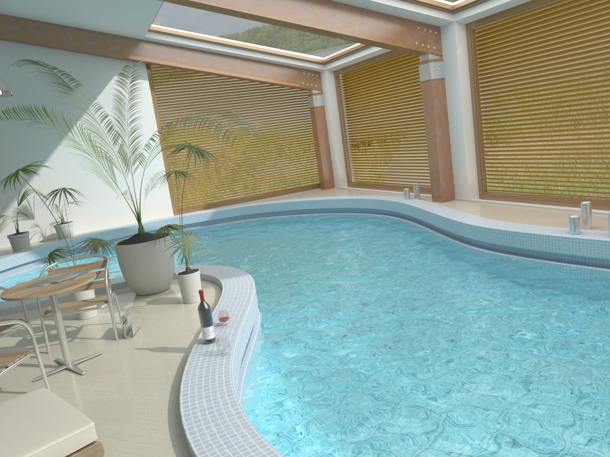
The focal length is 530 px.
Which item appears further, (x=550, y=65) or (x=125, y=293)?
(x=550, y=65)

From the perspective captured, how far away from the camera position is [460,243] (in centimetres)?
754

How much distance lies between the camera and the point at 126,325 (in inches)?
192

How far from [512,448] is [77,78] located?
11.8 meters

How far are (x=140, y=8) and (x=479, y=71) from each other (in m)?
6.18

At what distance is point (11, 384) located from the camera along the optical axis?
414 centimetres

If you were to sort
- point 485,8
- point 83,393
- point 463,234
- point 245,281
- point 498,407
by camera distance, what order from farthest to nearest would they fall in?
point 485,8, point 463,234, point 245,281, point 83,393, point 498,407

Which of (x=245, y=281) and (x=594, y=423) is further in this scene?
(x=245, y=281)

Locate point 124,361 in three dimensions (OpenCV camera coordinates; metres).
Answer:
(-1.47, 1.08, 4.29)

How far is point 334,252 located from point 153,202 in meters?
6.31

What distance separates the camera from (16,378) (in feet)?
14.0

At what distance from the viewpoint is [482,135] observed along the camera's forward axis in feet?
30.1

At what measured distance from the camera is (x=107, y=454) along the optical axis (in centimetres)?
297

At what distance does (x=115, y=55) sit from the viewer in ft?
38.6

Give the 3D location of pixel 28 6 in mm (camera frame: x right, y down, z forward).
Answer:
(-5304, -4263, 10149)

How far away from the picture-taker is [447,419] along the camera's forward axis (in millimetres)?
3309

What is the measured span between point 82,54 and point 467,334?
1079 cm

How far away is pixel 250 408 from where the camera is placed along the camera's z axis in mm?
3779

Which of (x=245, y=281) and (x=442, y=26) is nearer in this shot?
(x=245, y=281)

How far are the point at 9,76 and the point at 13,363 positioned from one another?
9.78 meters

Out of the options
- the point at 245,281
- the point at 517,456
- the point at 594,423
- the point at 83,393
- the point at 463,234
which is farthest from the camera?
the point at 463,234

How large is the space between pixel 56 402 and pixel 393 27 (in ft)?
26.0

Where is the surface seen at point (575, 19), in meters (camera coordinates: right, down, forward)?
(3.77, -2.92, 7.36)
